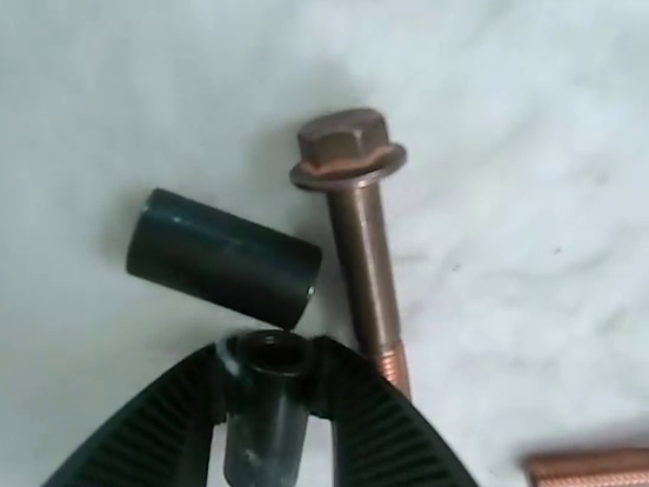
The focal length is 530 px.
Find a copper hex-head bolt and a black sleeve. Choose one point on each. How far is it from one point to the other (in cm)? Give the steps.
Copper hex-head bolt: pixel (362, 247), depth ≈ 10.8 cm
Black sleeve: pixel (265, 437), depth ≈ 11.9 cm
Offset in the image plane ≈ 4.6 cm
Depth offset = 11.9 − 10.8 = 1.1 cm
Straight-line distance = √(offset in the image plane² + depth offset²) = √(4.6² + 1.1²) = 4.7 cm
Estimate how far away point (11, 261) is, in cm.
11.7
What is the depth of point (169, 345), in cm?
12.6
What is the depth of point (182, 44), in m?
0.098
